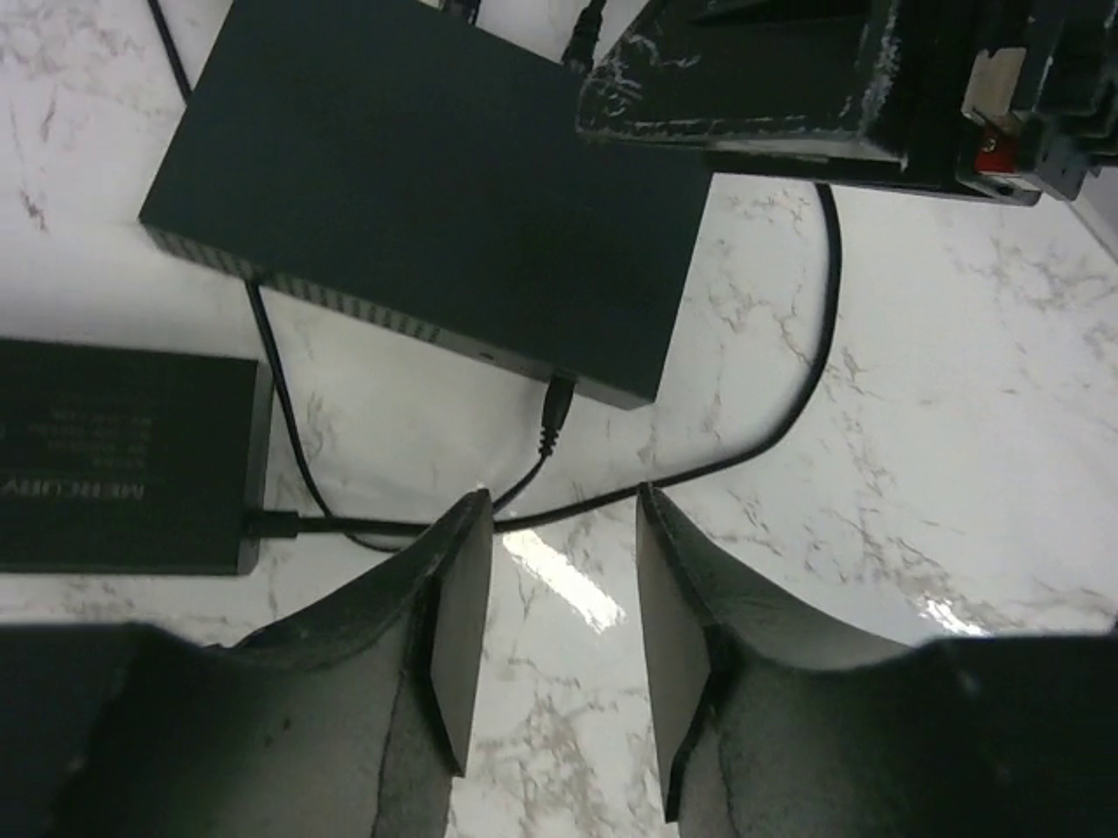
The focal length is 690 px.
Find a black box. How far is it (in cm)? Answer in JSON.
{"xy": [378, 152], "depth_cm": 20.5}
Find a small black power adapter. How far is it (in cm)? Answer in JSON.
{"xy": [133, 453], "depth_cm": 16.9}
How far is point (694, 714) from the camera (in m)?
0.081
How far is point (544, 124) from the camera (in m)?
0.221
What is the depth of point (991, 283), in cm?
30.0
